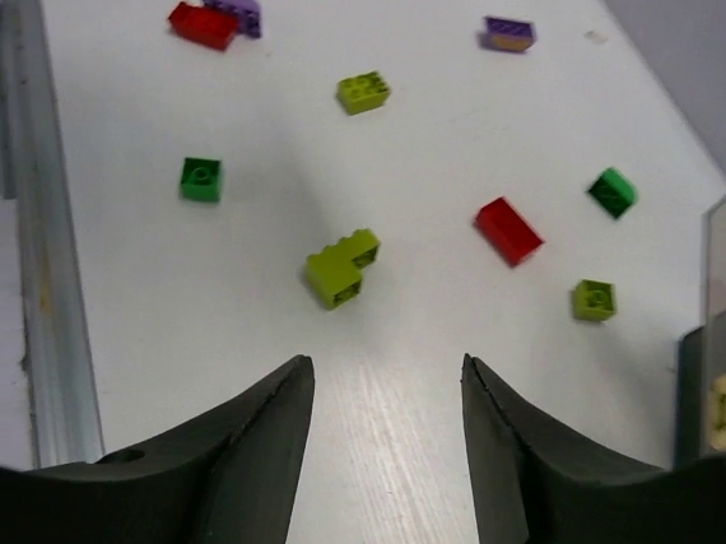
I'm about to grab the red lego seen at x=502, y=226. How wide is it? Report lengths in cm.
About 3.8 cm, judging by the image.
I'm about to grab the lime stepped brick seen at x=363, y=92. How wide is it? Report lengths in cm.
About 3.6 cm, judging by the image.
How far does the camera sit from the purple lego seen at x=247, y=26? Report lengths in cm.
About 53.7 cm from the camera.
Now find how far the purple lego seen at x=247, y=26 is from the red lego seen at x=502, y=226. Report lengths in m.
The distance is about 0.355 m.
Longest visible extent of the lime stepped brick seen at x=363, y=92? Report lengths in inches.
Maybe 2.1 in.
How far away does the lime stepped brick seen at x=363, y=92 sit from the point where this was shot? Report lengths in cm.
The camera is 52.0 cm from the lime stepped brick seen at x=363, y=92.
